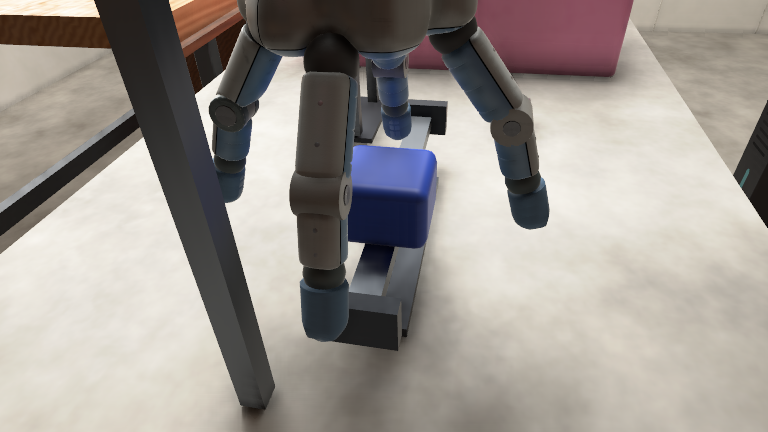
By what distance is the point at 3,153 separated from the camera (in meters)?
2.26

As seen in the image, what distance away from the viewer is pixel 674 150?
0.52 meters

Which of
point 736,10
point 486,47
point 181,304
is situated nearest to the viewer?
point 486,47

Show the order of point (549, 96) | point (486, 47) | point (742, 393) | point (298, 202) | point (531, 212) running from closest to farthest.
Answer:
point (298, 202) → point (486, 47) → point (531, 212) → point (742, 393) → point (549, 96)

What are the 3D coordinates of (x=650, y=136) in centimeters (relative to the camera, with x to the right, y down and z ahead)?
(29.3, -8.7, 54.6)

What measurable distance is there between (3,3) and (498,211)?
966 millimetres

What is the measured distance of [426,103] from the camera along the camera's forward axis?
0.47 meters

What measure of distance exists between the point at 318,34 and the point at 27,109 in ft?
10.21

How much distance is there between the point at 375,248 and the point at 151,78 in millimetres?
182

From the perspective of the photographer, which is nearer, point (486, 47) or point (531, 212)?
point (486, 47)

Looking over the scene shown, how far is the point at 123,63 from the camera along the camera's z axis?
172mm

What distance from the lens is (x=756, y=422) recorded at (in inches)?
11.02

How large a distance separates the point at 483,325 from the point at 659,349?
0.11m

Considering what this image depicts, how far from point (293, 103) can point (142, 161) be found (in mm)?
200

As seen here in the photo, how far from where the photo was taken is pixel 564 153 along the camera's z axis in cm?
52.2

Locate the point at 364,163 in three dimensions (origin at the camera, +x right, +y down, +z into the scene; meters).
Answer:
(-0.013, -0.034, 0.321)

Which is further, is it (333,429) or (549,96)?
(549,96)

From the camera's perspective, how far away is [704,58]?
2.92 m

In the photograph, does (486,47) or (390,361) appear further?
(390,361)

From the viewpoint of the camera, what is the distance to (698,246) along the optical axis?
399 mm

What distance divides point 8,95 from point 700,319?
3.30m

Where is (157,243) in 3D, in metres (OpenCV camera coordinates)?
(-0.194, 0.023, 0.424)

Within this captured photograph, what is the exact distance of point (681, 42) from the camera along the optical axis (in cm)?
315.2
